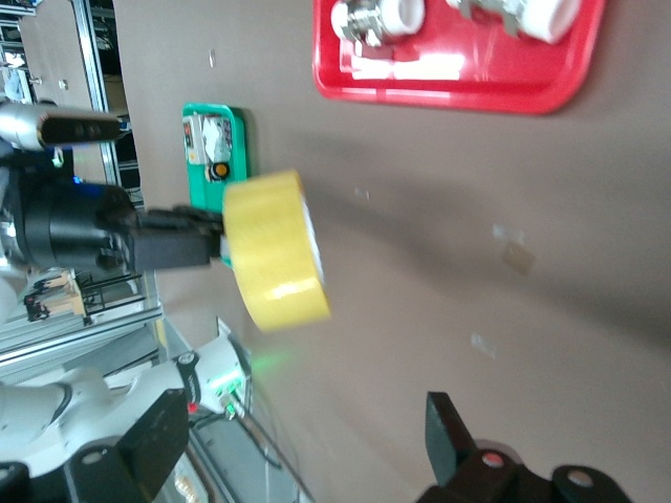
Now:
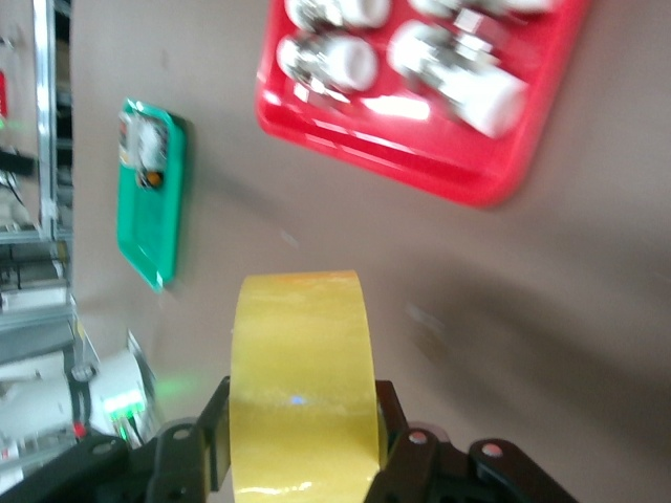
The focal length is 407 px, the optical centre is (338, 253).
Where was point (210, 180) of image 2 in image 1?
[275, 159]
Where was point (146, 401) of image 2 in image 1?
[244, 376]
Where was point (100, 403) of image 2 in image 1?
[206, 385]
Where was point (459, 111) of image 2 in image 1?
[519, 25]
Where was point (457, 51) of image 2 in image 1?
out of view
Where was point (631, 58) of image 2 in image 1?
out of view
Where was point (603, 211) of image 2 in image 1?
out of view
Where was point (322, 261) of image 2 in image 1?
[398, 205]
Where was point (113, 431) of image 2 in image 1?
[220, 407]
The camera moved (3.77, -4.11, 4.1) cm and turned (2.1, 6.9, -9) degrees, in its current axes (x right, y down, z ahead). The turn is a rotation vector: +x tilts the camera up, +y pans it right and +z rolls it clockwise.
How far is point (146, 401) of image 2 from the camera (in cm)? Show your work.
Match in image 1: (244, 376)
Lens distortion: small
With the camera's turn undone = (244, 376) rotated by (-2.1, -6.9, 9) degrees = (169, 377)
Parallax in y = 377 − 401 = -24 px
Pixels from centre = 377 − 253 = 124 px
Depth = (focal length × move down − pixels from centre × move ahead) / parallax = (407 × (-4.11) − 124 × 4.1) / (-24) = (-1672.77 − 508.4) / (-24) = -2181.17 / (-24) = 90.9 cm
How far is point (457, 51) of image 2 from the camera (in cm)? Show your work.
Match in image 1: out of view, so can't triangulate
Estimated depth ≈ 28.5 cm
